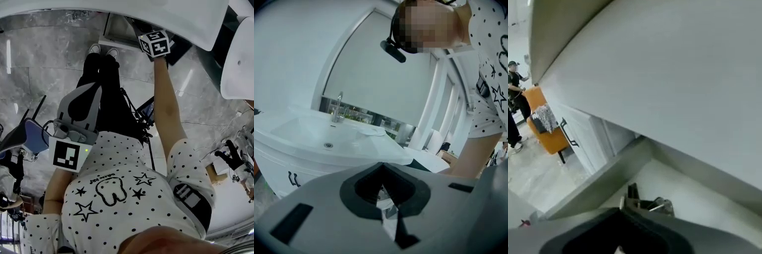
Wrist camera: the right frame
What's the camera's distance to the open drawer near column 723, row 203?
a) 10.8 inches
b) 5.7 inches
b) 5.7 inches
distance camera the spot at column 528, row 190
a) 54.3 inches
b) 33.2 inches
b) 33.2 inches
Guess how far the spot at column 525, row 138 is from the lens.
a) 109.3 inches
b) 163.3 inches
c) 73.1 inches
c) 73.1 inches
